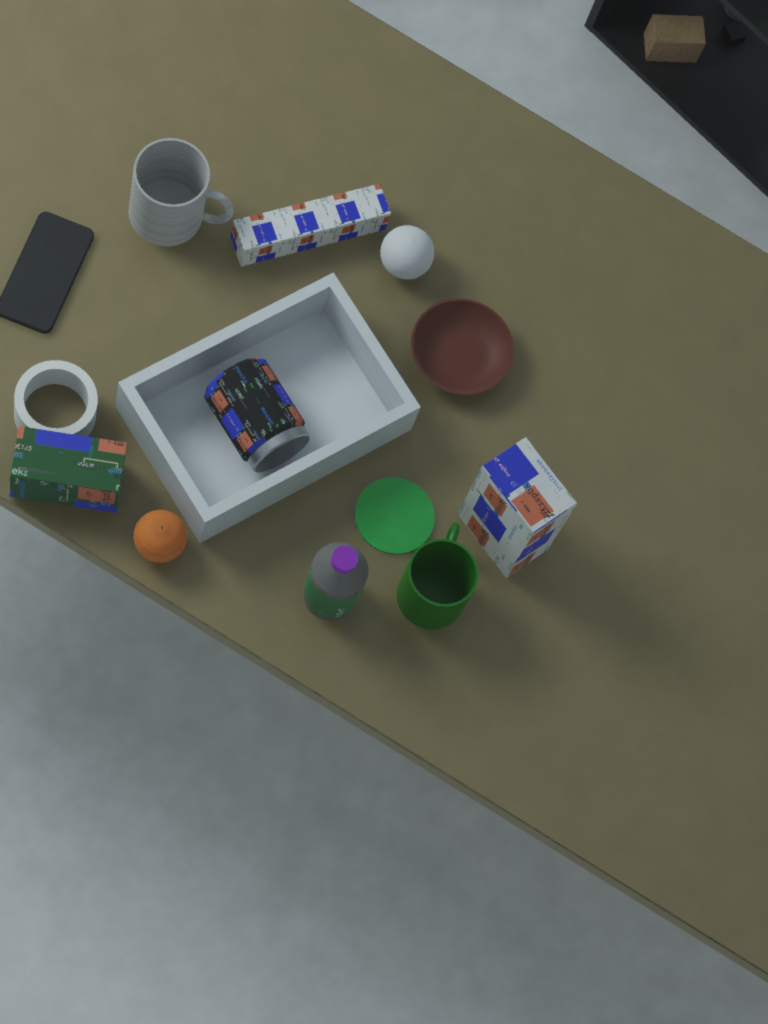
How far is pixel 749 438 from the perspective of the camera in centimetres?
323.4

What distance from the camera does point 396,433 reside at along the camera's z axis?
10.327ft

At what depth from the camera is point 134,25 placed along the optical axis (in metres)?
3.304

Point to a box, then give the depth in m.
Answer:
(516, 507), 2.976 m

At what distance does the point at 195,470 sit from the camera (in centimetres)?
311.0

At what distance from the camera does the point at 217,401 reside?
3.076 meters

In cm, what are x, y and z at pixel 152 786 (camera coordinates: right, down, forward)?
(-32.8, 38.9, 367.7)

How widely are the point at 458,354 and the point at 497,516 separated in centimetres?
26.9

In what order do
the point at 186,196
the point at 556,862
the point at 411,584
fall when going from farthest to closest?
1. the point at 556,862
2. the point at 186,196
3. the point at 411,584

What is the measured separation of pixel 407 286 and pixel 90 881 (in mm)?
986

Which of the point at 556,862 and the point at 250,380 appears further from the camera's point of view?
the point at 556,862

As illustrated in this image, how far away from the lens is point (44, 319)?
3142mm

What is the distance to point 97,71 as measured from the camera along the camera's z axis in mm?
3274

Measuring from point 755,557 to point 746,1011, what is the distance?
2.733ft

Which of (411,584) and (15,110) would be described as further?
(15,110)

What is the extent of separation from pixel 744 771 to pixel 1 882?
43.61 inches

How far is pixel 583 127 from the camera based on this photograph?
4.137 metres

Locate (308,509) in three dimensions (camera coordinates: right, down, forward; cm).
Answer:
(-9.1, -0.3, 311.8)
